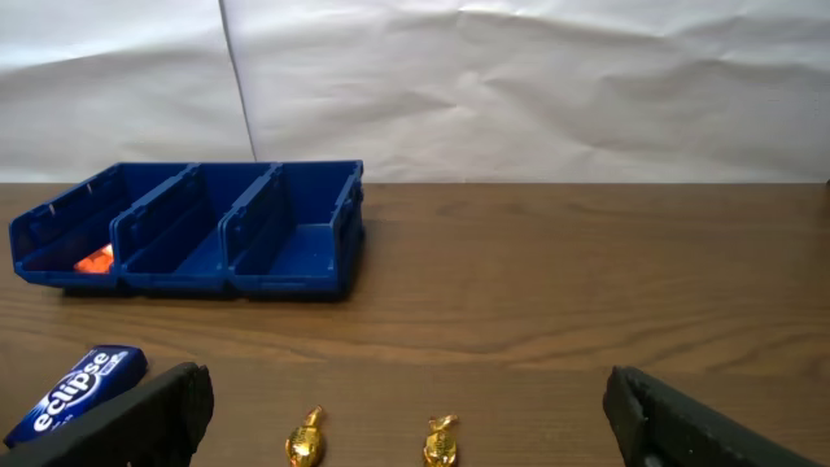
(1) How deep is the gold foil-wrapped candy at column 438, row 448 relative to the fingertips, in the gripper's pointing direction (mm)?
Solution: 94 millimetres
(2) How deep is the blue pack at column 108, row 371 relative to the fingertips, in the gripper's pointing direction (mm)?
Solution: 137 millimetres
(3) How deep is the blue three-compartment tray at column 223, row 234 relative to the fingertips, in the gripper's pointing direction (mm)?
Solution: 245 millimetres
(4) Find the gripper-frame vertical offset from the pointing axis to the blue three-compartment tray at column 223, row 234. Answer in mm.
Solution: down 96 millimetres
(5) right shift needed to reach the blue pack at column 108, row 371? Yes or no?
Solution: no
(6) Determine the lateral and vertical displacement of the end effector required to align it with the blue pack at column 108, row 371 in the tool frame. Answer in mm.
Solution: left 216 millimetres, down 148 millimetres
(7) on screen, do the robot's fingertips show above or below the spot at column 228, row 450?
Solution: above
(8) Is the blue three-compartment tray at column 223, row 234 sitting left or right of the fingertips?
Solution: left
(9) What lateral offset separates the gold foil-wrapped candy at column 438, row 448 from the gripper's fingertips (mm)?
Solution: right 14 millimetres
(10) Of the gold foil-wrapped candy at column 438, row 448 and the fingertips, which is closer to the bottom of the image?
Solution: the gold foil-wrapped candy at column 438, row 448
